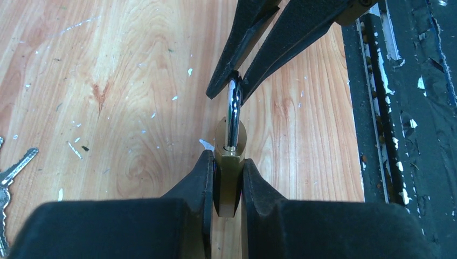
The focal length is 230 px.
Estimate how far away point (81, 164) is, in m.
0.16
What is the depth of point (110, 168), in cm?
15.8
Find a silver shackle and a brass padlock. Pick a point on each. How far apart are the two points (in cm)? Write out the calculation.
Silver shackle: at (234, 100), depth ≈ 10.6 cm
Brass padlock: at (230, 129), depth ≈ 10.8 cm
Gap across the image ≈ 1.4 cm
Depth gap = 10.8 − 10.6 = 0.2 cm
Distance = √(gap across the image² + depth gap²) = √(1.4² + 0.2²) = 1.4 cm
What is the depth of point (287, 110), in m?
0.19
